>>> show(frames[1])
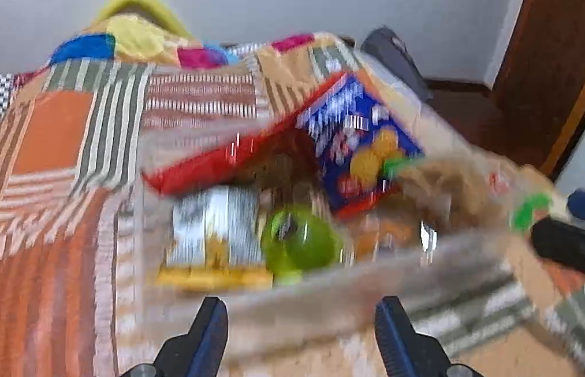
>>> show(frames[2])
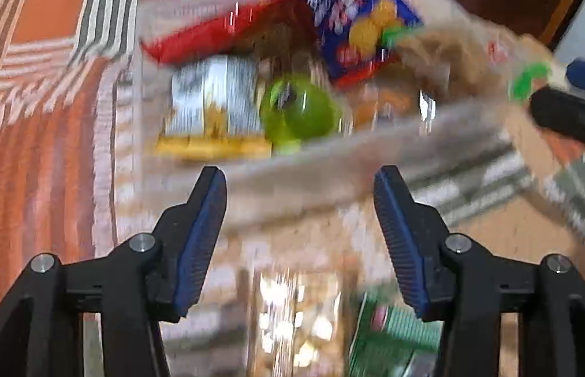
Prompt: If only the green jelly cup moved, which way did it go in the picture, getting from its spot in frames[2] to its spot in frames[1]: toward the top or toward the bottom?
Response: toward the bottom

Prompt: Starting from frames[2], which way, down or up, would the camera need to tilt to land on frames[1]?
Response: up

